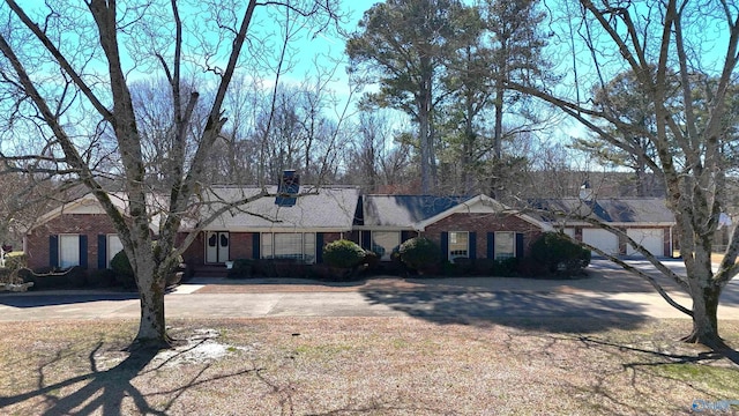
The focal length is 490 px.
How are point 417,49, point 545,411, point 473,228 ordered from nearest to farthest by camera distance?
point 545,411 < point 417,49 < point 473,228

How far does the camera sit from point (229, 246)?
2152 centimetres

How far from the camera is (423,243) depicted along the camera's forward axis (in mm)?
19891

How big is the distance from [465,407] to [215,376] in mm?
3500

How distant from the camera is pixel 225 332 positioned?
9.73m

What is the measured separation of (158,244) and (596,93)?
8.56 metres

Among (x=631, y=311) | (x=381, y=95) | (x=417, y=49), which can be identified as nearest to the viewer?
(x=417, y=49)

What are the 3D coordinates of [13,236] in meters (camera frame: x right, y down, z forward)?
(-5.10, 0.40, 7.01)

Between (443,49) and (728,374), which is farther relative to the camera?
(443,49)

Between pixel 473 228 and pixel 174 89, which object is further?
pixel 473 228

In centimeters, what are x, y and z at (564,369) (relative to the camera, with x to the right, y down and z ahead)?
(286, 237, 720)

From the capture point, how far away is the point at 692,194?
8812mm

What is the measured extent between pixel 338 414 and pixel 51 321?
9.03m

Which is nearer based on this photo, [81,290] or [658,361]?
[658,361]

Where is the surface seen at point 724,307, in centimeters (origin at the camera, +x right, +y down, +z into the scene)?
(970, 273, 1338)

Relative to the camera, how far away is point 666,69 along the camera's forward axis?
9211mm

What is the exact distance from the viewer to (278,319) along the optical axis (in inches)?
440

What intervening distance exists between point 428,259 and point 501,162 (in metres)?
8.20

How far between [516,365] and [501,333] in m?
2.38

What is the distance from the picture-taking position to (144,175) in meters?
7.53

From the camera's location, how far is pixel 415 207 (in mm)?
24203

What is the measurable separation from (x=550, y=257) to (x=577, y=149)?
6209 mm

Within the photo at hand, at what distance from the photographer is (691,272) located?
348 inches
